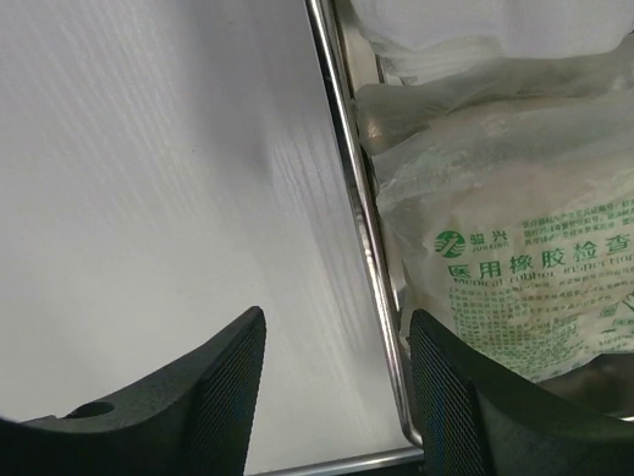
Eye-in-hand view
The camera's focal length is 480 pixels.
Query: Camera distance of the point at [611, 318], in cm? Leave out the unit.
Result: 14.8
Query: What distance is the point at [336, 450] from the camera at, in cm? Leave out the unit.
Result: 29.3
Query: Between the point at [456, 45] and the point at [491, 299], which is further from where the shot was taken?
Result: point at [491, 299]
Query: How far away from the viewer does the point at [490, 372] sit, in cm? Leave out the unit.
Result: 9.3
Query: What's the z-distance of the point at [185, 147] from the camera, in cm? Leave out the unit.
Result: 17.6
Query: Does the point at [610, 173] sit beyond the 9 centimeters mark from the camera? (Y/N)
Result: Y
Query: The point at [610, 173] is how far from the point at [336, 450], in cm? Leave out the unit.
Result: 23.6
